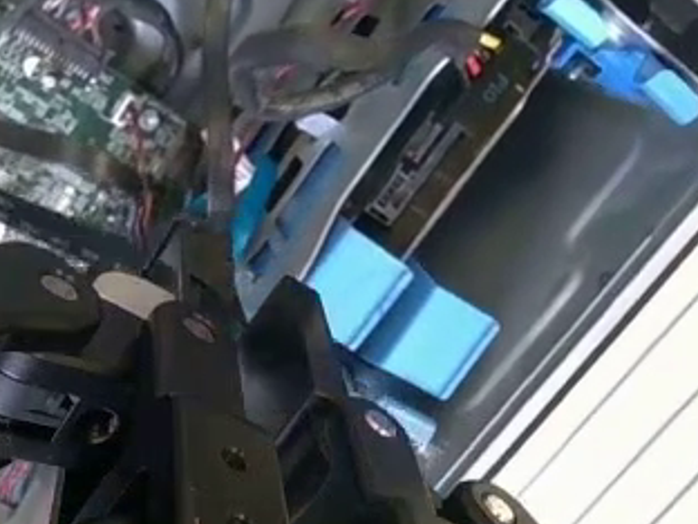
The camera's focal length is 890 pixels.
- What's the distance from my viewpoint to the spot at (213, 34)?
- It's roughly 24.7 cm from the lens.
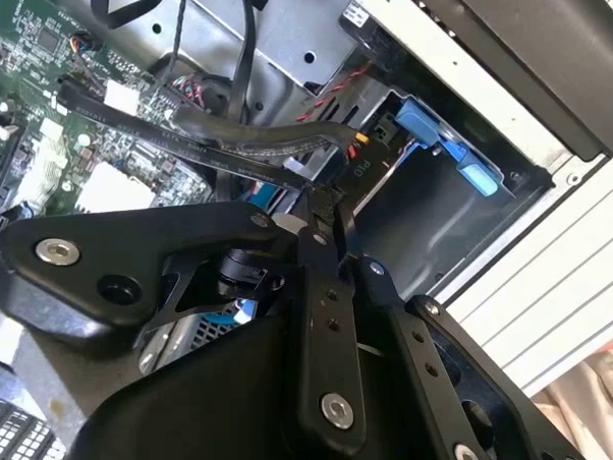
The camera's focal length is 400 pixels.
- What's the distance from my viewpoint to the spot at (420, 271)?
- It's roughly 19.2 cm from the lens.
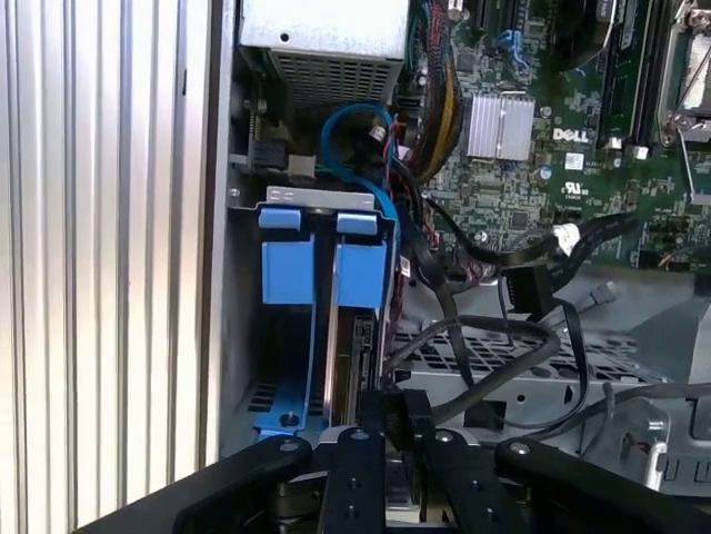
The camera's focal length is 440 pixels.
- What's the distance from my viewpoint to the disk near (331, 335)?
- It's roughly 19.4 cm from the lens.
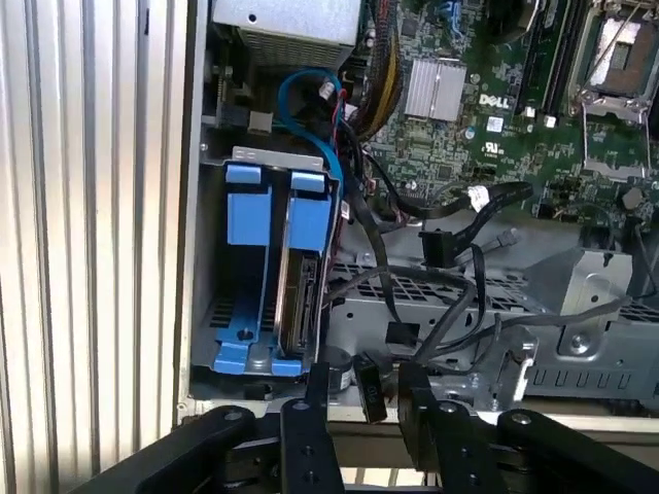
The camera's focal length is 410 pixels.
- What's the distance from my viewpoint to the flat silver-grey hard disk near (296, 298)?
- It's roughly 22.3 cm from the lens.
